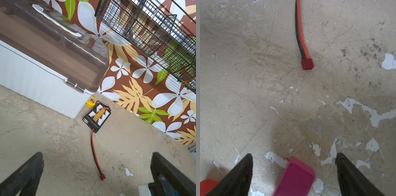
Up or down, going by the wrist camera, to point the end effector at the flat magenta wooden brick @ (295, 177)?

down

